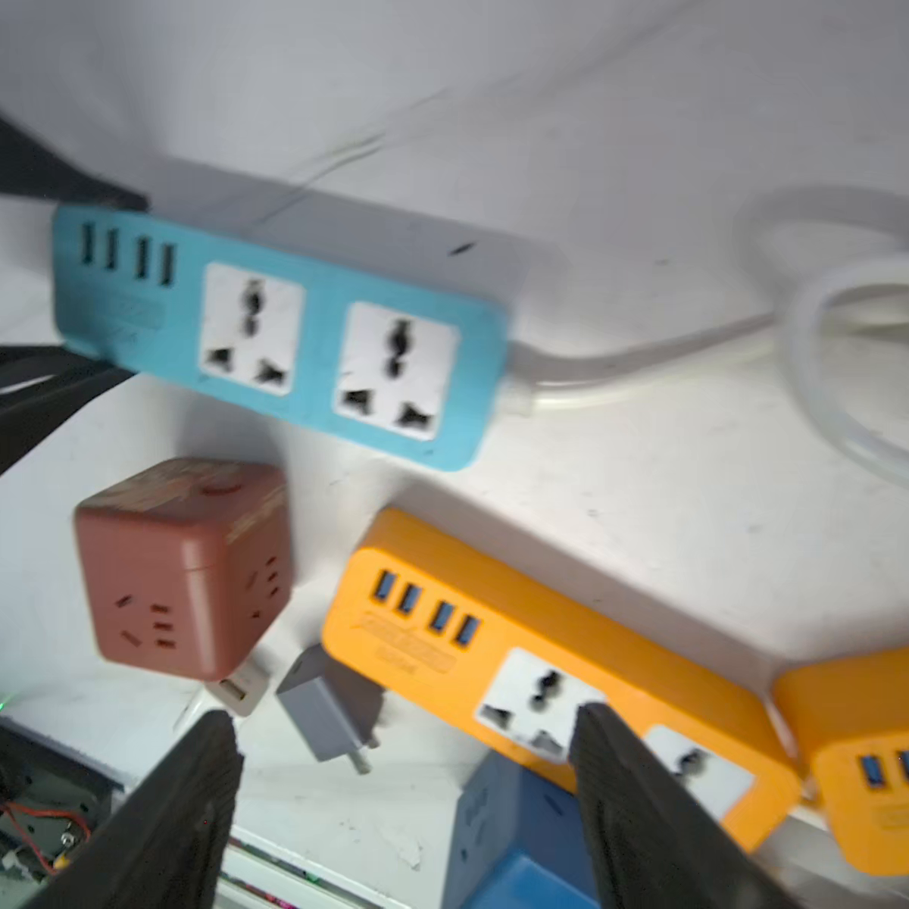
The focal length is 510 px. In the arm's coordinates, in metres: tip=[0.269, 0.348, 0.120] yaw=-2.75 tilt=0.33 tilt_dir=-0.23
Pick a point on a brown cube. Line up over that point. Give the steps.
Brown cube: at (177, 567)
Spot straight below the gripper: (481, 515)
Error right in the image ≈ -0.088 m
Error up in the image ≈ -0.004 m
Image right, in the arm's axes = (cos(yaw), sin(yaw)) = (cos(-2.75), sin(-2.75)) = (-0.924, -0.382)
Image up, in the arm's axes = (-sin(yaw), cos(yaw)) = (0.382, -0.924)
Move = error right × image right + error up × image up = -0.088 × (-0.924, -0.382) + (-0.004) × (0.382, -0.924) = (0.080, 0.037) m
Target = tip + move = (0.269, 0.348) + (0.080, 0.037) = (0.349, 0.385) m
Length of the move = √(0.080² + 0.037²) = 0.088 m
Lined up before moving (within 0.02 m)? 0.088 ≥ 0.02, so no
